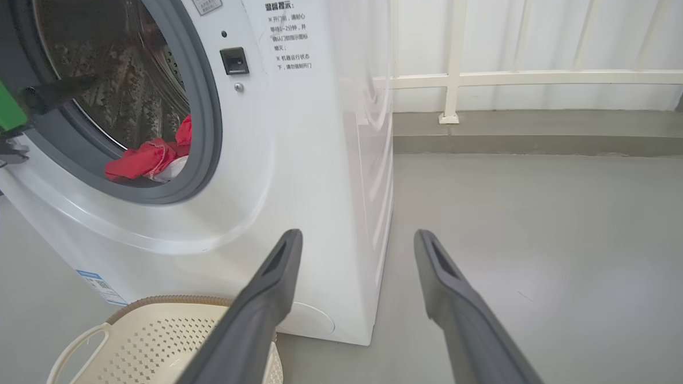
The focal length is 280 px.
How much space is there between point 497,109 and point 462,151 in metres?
0.26

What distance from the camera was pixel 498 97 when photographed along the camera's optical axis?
101.6 centimetres

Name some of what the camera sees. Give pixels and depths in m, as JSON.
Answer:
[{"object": "washing machine", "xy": [303, 158], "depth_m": 0.260}, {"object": "white railing", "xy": [498, 78], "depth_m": 0.895}]

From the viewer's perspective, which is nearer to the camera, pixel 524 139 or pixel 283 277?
pixel 283 277

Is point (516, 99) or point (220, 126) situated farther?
point (516, 99)

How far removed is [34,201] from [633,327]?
0.97m

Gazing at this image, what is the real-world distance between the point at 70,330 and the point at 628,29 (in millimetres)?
1650

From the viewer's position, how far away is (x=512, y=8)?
0.83 m

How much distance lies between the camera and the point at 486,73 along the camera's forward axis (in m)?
0.90

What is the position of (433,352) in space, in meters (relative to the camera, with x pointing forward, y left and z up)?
(0.452, -0.147, -0.260)

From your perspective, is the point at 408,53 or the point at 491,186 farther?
the point at 408,53

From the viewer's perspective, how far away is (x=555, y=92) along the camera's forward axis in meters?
0.96

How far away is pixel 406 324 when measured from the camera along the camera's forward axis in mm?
496

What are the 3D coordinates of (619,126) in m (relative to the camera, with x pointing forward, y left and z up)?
(0.844, -0.880, 0.206)

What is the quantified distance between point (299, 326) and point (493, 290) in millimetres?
365

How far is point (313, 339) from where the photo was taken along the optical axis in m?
0.49

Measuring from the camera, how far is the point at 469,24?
87.8 cm

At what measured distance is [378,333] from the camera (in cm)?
49.0
